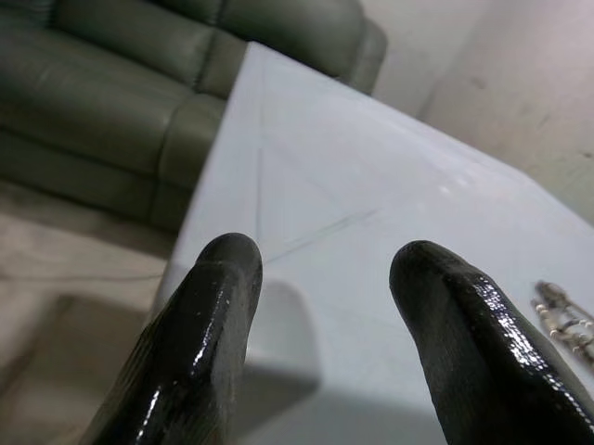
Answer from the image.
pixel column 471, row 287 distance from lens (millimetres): 72
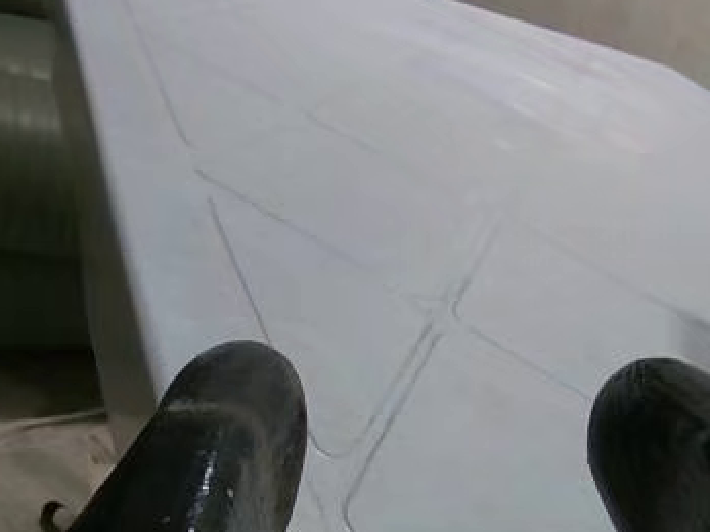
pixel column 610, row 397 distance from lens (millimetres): 100
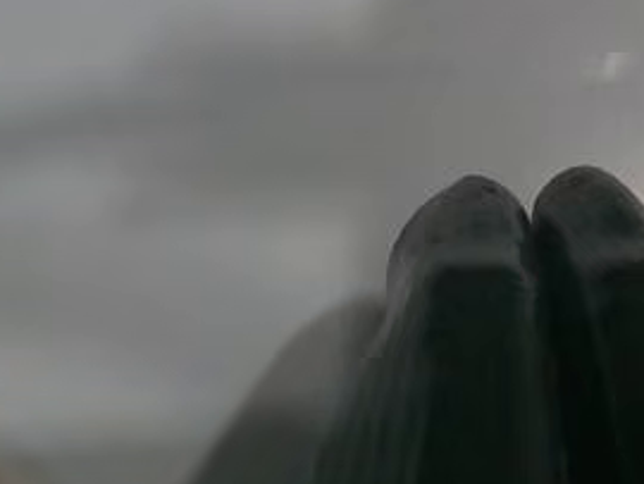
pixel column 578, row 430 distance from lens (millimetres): 66
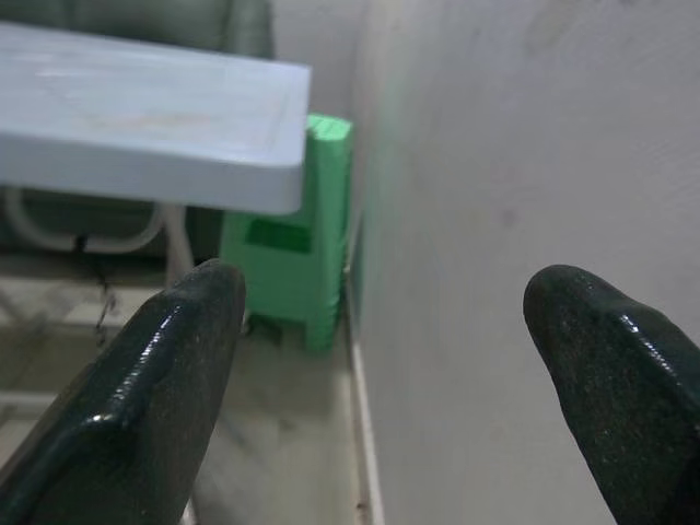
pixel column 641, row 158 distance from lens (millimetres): 257
